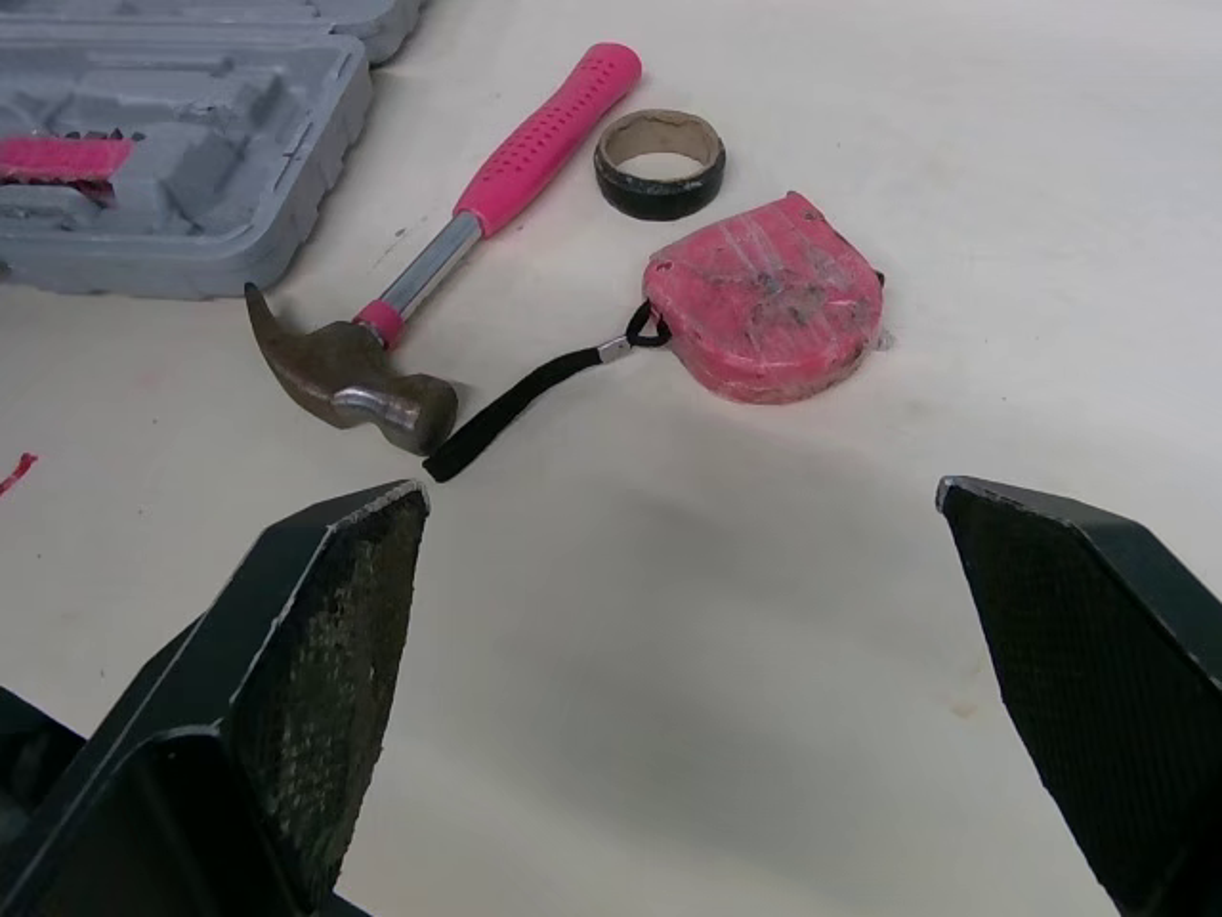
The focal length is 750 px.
**Question:** what's the real distance the hammer near (333,371) to the pink-handled screwdriver near (537,151)
Report lengths in centimeters. Tell me briefly.
**Answer:** That's roughly 10.5 cm.

**Question:** What's the distance from my viewpoint to the pink-handled screwdriver near (537,151) (centimeters)? Tell me briefly.
**Answer:** It's about 24.7 cm away.

**Question:** From the camera's point of view, which is nearer: the tape roll or the hammer? Tell me briefly.
**Answer:** I'd say the hammer.

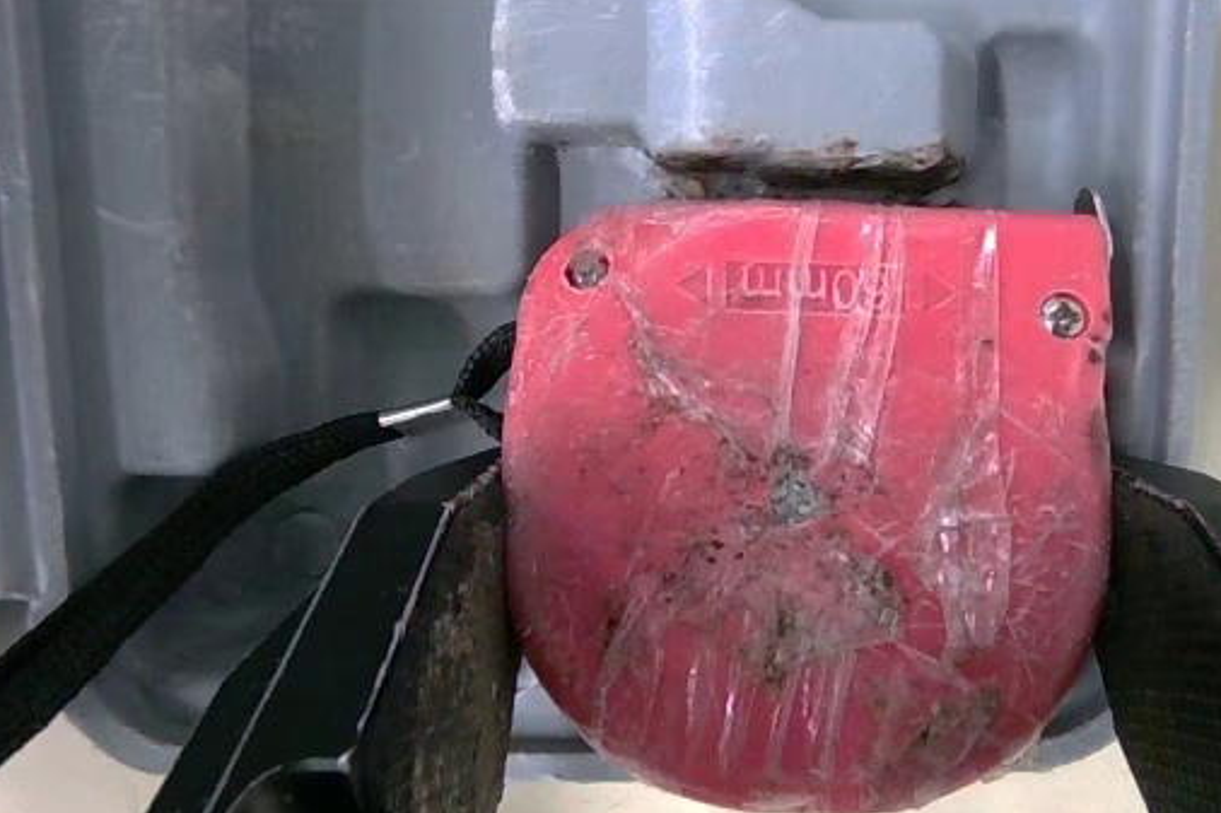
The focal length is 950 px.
**Question:** What's the distance from my viewpoint to the red plastic tape measure (centimeters)? Tell me briefly.
**Answer:** It's about 8.4 cm away.

